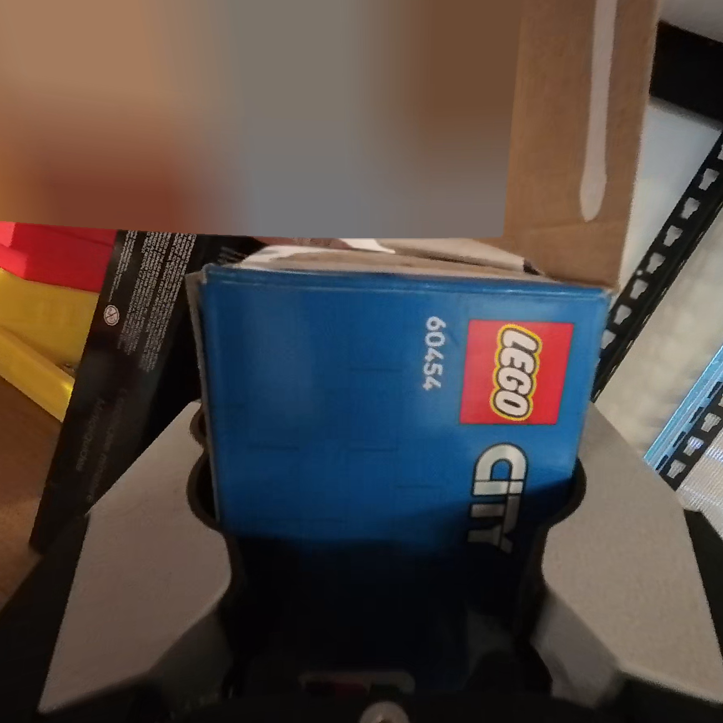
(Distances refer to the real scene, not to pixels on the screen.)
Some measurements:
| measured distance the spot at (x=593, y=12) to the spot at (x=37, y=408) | 507 mm |
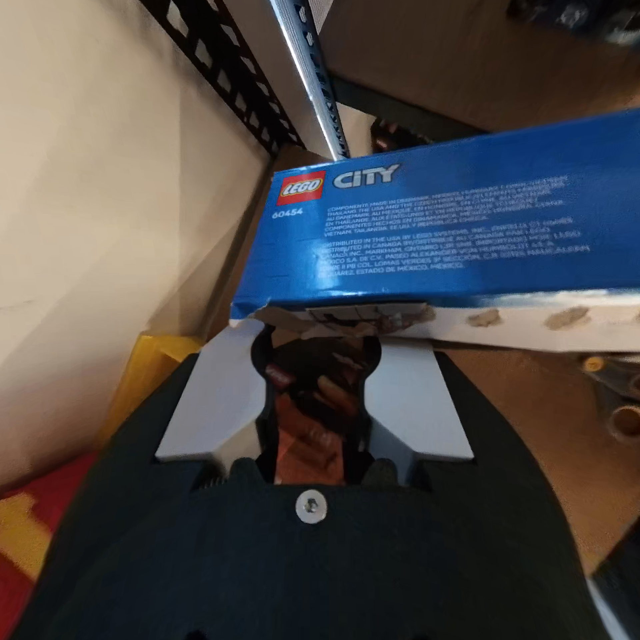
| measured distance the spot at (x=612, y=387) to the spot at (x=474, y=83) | 387 mm |
